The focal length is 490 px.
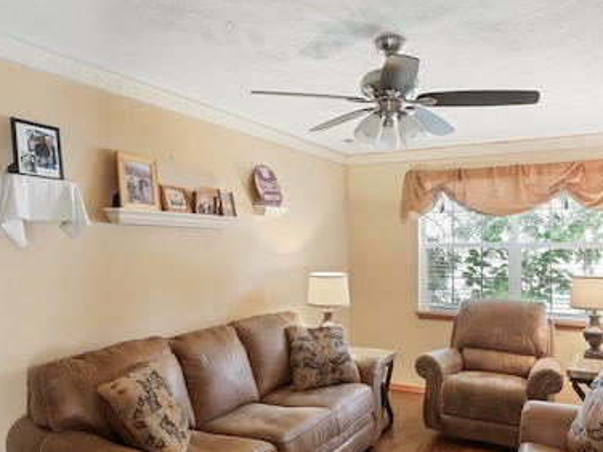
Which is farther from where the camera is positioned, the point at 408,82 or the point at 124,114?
the point at 124,114

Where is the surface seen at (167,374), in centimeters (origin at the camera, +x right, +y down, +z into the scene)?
(-73, 82, 274)

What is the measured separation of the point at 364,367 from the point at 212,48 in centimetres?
240

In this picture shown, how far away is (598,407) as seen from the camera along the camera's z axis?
83.6 inches

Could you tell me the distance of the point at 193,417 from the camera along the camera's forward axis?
2790mm

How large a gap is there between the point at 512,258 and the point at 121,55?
3785mm

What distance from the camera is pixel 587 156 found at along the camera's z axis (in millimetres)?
4237

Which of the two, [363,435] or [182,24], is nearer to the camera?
[182,24]

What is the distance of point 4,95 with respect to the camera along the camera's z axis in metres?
2.44

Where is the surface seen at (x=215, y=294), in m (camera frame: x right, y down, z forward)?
(-0.62, 0.50, 3.62)

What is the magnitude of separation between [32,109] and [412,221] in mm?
3626

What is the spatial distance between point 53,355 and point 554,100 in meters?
3.42

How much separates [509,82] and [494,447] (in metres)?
2.59

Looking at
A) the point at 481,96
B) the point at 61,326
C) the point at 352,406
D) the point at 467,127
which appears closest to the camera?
the point at 481,96

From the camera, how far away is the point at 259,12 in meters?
2.09

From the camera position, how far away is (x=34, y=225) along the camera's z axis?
8.30ft

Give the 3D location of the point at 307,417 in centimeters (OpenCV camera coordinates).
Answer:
(4, 110, 279)

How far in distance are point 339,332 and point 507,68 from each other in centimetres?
211

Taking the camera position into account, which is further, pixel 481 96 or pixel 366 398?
pixel 366 398

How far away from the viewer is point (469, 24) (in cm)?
217

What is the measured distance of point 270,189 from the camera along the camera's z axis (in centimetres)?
408

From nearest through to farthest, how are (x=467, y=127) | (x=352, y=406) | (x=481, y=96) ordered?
1. (x=481, y=96)
2. (x=352, y=406)
3. (x=467, y=127)

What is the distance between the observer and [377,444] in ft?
11.7
